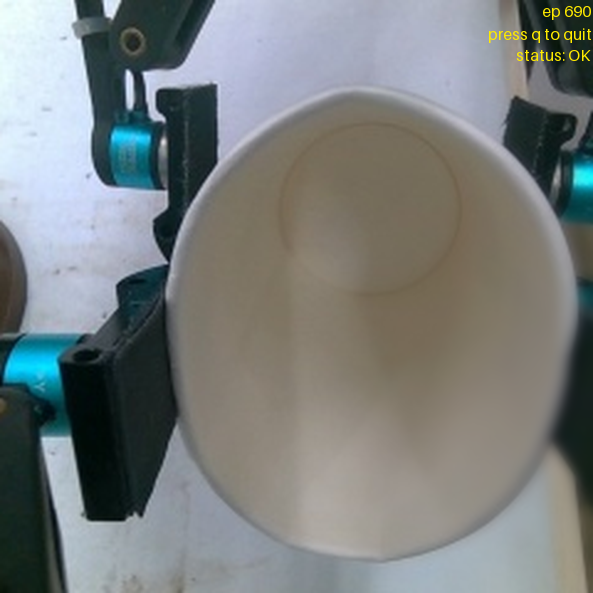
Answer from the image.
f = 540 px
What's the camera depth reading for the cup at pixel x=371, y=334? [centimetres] About 12.8 cm.
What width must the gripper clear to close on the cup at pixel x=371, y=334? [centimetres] About 6.2 cm.
